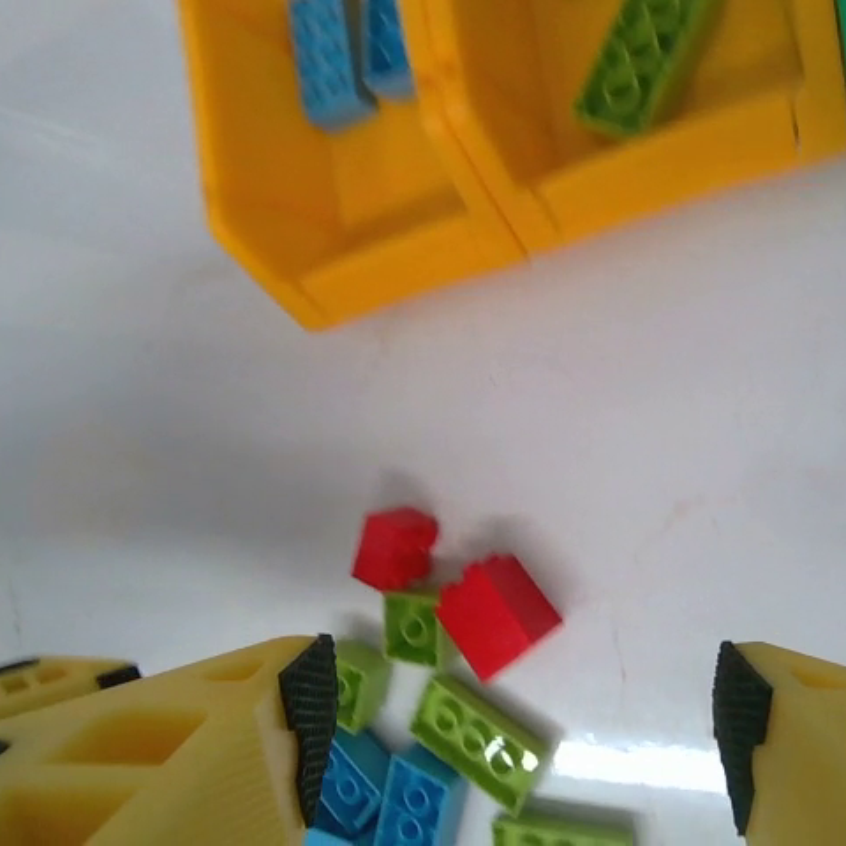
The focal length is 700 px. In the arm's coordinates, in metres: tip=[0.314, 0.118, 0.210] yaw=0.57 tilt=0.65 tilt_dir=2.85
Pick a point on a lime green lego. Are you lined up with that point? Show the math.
Lime green lego: at (459, 727)
Going straight down, the gripper lands at: (746, 514)
Error right in the image ~ -0.125 m
Error up in the image ~ -0.105 m
Image right, in the arm's axes = (cos(yaw), sin(yaw)) = (cos(0.57), sin(0.57)) = (0.842, 0.540)
Image up, in the arm's axes = (-sin(yaw), cos(yaw)) = (-0.540, 0.842)
Move = error right * image right + error up * image up = -0.125 * (0.842, 0.540) + (-0.105) * (-0.540, 0.842) = (-0.049, -0.156) m
New position = tip + move = (0.314, 0.118) + (-0.049, -0.156) = (0.265, -0.038) m
Length of the move = sqrt((-0.049)**2 + (-0.156)**2) = 0.164 m
Lined up (within 0.02 m)? 0.164 >= 0.02, so no
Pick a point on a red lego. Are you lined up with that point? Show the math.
Red lego: at (494, 612)
Going straight down, the gripper lands at: (746, 514)
Error right in the image ~ -0.095 m
Error up in the image ~ -0.042 m
Image right, in the arm's axes = (cos(yaw), sin(yaw)) = (cos(0.57), sin(0.57)) = (0.842, 0.540)
Image up, in the arm's axes = (-sin(yaw), cos(yaw)) = (-0.540, 0.842)
Move = error right * image right + error up * image up = -0.095 * (0.842, 0.540) + (-0.042) * (-0.540, 0.842) = (-0.057, -0.087) m
New position = tip + move = (0.314, 0.118) + (-0.057, -0.087) = (0.257, 0.031) m
Length of the move = sqrt((-0.057)**2 + (-0.087)**2) = 0.104 m
Lined up (within 0.02 m)? 0.104 >= 0.02, so no
